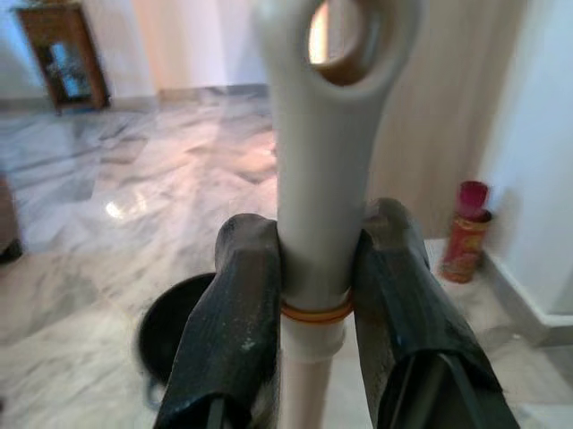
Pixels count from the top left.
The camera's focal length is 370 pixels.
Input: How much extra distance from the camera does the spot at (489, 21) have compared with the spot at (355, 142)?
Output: 82.4 cm
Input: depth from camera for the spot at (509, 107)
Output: 96.7 cm
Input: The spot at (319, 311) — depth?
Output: 9.3 cm
